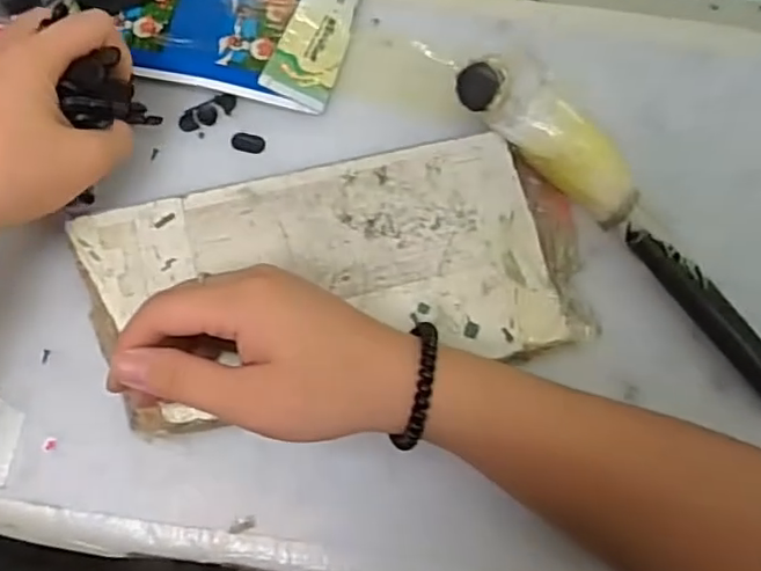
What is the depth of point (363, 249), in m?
0.328
